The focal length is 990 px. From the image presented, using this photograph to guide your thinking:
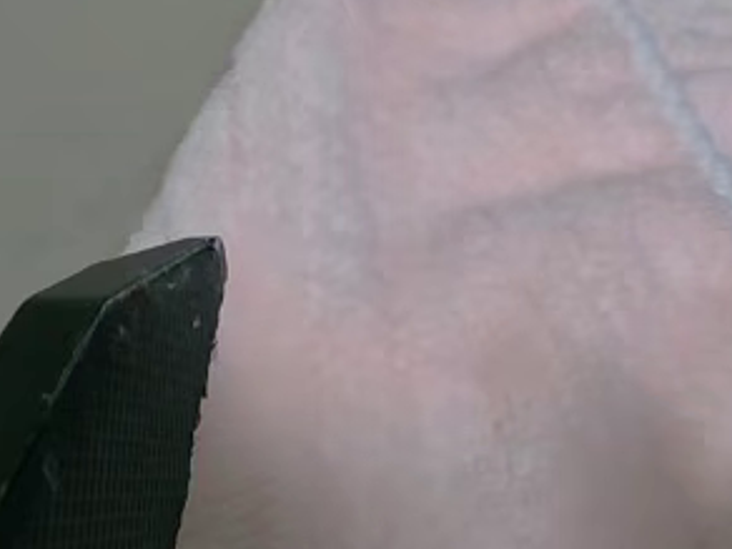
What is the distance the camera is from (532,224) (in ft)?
0.622

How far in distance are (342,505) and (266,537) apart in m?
0.012

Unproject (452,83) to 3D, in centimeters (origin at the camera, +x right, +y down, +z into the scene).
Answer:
(2.0, -4.3, 22.0)

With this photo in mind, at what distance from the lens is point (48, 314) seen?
3.08 inches

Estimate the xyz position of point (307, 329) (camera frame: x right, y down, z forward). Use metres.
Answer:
(-0.009, 0.009, 0.166)

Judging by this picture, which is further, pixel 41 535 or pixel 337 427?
pixel 337 427

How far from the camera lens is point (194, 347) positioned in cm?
9.9

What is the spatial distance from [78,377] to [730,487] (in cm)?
11.8

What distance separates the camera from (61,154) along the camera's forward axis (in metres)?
0.199

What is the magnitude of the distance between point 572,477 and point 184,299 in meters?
0.083

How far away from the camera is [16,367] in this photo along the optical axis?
2.86 inches

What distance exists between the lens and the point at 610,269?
18.5 cm

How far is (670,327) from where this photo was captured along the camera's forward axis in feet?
0.581

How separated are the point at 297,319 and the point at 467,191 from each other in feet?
0.155

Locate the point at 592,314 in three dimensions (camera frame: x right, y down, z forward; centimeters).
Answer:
(4.1, 0.7, 17.8)

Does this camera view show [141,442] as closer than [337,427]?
Yes

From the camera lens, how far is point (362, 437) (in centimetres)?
15.5

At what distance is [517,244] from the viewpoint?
18.6 cm

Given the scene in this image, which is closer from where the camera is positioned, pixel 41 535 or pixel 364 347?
pixel 41 535
